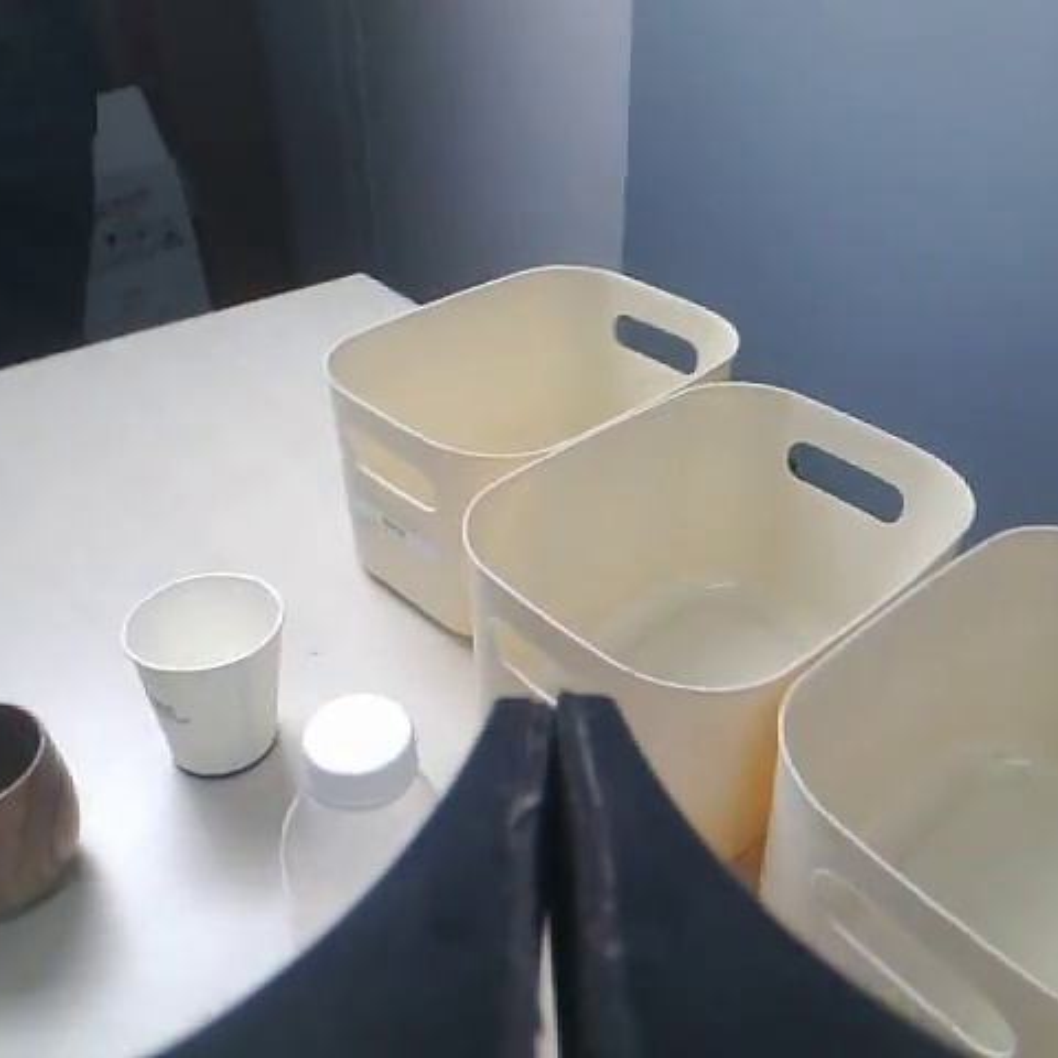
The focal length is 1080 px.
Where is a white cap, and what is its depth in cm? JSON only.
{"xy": [355, 743], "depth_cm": 37.8}
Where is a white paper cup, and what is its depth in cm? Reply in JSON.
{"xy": [203, 638], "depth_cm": 56.7}
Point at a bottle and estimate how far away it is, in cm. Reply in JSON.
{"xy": [366, 799], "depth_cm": 37.1}
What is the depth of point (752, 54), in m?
0.972
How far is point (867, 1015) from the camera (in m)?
0.064
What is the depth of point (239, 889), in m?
0.500
